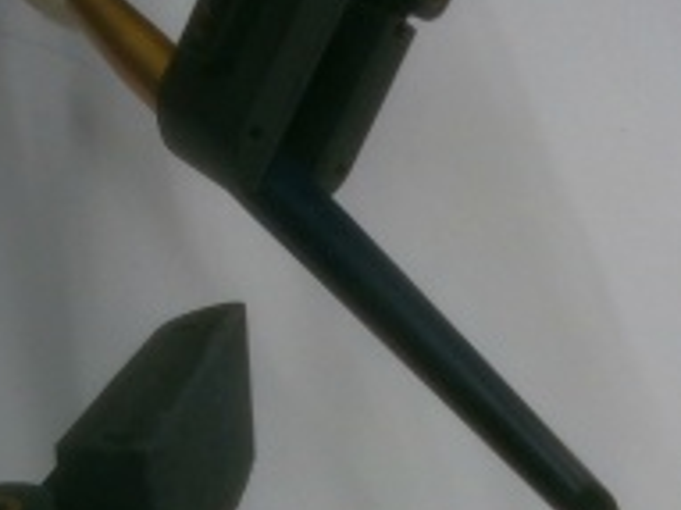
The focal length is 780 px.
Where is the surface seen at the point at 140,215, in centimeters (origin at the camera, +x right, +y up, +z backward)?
(-5.3, 1.0, -21.4)

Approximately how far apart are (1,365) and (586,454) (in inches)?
6.95

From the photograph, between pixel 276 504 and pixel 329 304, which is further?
pixel 329 304

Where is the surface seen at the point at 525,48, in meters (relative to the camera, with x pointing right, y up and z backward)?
(0.089, 0.098, -0.368)

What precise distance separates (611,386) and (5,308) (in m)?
0.199

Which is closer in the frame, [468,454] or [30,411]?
[30,411]

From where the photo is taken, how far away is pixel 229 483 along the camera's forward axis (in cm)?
8.8

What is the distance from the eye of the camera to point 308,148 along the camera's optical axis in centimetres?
14.2

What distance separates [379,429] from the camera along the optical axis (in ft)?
0.702

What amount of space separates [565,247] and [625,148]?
97mm

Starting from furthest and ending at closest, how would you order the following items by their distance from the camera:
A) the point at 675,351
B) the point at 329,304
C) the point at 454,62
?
the point at 454,62 → the point at 675,351 → the point at 329,304

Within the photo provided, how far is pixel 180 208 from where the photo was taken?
0.221m

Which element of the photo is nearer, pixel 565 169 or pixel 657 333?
pixel 657 333

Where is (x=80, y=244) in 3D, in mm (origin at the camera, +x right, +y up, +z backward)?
(-64, 2, -200)

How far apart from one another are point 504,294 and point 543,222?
0.048 metres

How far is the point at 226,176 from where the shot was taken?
129 millimetres

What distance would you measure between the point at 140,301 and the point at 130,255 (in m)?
0.014

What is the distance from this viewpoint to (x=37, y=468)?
16.7 centimetres

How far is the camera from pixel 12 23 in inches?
8.93

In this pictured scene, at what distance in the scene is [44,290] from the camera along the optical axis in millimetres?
189

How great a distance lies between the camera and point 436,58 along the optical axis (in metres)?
0.325

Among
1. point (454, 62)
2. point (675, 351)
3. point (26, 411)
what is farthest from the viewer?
point (454, 62)

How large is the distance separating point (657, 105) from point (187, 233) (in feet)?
0.978
